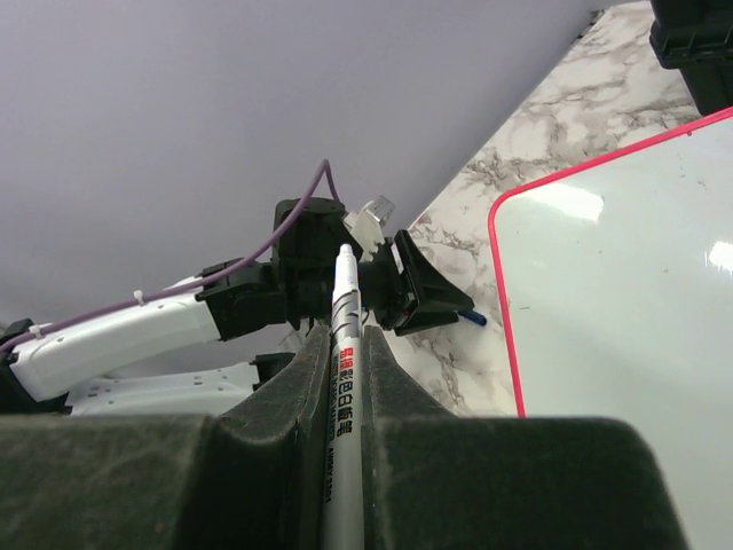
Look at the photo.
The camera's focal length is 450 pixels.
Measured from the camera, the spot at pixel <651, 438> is 0.29 m away.
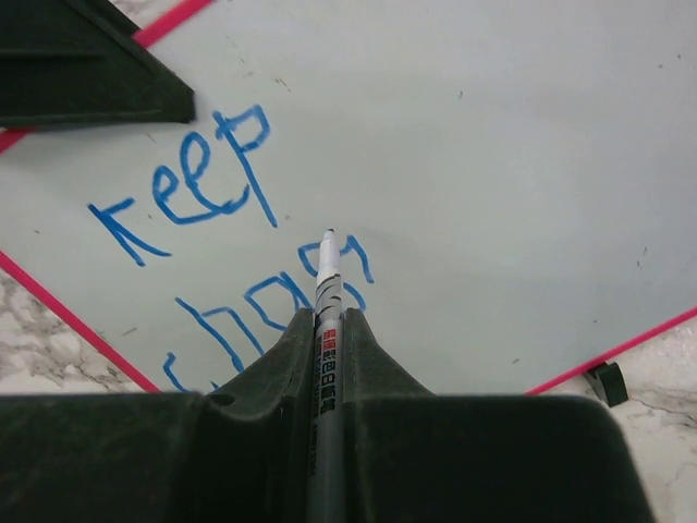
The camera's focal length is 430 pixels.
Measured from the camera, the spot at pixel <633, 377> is 0.28 m away.
